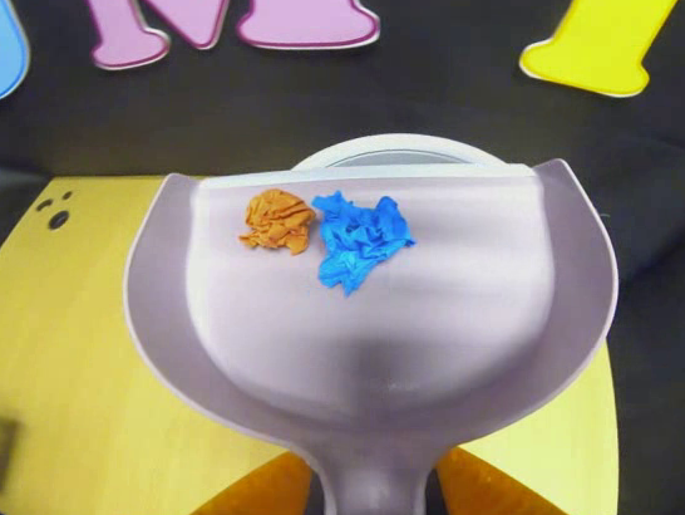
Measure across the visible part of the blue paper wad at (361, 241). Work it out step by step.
Physical size ≈ 3.8 cm
Edges: (325, 244), (413, 238)
Size in the image = sqrt((413 - 325)^2 + (244 - 238)^2) = 88 px
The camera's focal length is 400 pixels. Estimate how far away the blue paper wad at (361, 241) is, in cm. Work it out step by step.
Distance from the camera = focal length * physical size / size in the image = 400 * 3.8 / 88 = 17.3 cm
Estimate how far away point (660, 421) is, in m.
0.616
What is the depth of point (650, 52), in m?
0.301
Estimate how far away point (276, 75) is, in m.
0.420
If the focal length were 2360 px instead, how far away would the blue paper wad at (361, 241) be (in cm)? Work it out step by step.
Distance from the camera = focal length * physical size / size in the image = 2360 * 3.8 / 88 = 101.9 cm
